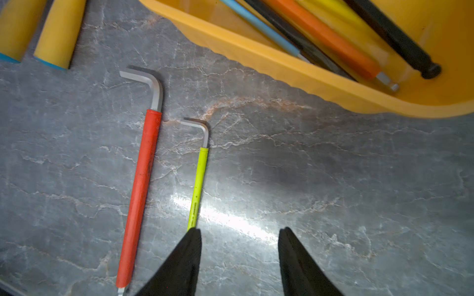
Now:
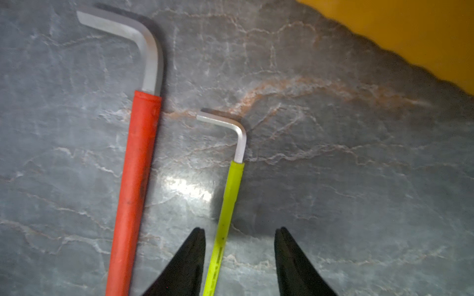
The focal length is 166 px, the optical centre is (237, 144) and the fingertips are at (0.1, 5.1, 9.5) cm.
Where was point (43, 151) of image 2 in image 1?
[93, 149]
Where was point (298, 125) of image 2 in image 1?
[239, 124]
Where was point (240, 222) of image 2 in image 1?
[208, 188]
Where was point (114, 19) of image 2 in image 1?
[137, 73]
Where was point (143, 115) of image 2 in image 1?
[150, 122]
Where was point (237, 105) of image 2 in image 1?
[204, 115]
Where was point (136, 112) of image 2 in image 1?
[147, 121]
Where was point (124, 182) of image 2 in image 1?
[138, 163]
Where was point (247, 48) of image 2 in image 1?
[208, 83]
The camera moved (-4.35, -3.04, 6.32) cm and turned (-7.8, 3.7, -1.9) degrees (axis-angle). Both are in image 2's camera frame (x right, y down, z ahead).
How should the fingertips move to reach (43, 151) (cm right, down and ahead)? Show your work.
Match in image 1: (93, 149)
Lens distortion: small
Corrected for the turn = (93, 149) rotated by (7.8, -3.7, 1.9) degrees = (72, 121)
Disparity in y = 121 − 151 = -30 px
Pixels from centre = 121 − 144 = -23 px
Depth = (focal length × move down − pixels from centre × move ahead) ÷ disparity = (166 × (-3.04) − (-23) × 6.32) ÷ (-30) = (-504.64 − (-145.36)) ÷ (-30) = -359.28 ÷ (-30) = 12.0 cm
Right of the camera = (x − centre x) × depth ÷ focal length = (43 − 237) × 12.0 ÷ 166 = -14.0 cm
Down from the camera = (y − centre y) × depth ÷ focal length = (151 − 144) × 12.0 ÷ 166 = 0.5 cm
Offset = (right, down, depth) − fingertips = (-14.0, 0.5, 12.0) − (0.1, 5.1, 9.5) = (-14.1, -4.6, 2.5) cm
If I closed now, would that point be between the fingertips? no
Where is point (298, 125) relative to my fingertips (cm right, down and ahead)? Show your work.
Match in image 1: (239, 124)
Lens distortion: small
Corrected for the turn = (239, 124) rotated by (7.8, -3.7, 1.9) degrees = (229, 100)
Disparity in x = 229 − 298 = -69 px
Pixels from centre = 229 − 237 = -8 px
Depth = (focal length × move right − pixels from centre × move ahead) ÷ disparity = (166 × (-4.35) − (-8) × 6.32) ÷ (-69) = (-722.1 − (-50.56)) ÷ (-69) = -671.54 ÷ (-69) = 9.7 cm
Right of the camera = (x − centre x) × depth ÷ focal length = (298 − 237) × 9.7 ÷ 166 = 3.6 cm
Down from the camera = (y − centre y) × depth ÷ focal length = (125 − 144) × 9.7 ÷ 166 = -1.1 cm
Offset = (right, down, depth) − fingertips = (3.6, -1.1, 9.7) − (0.1, 5.1, 9.5) = (3.5, -6.2, 0.2) cm
If I closed now, would that point be between the fingertips? no
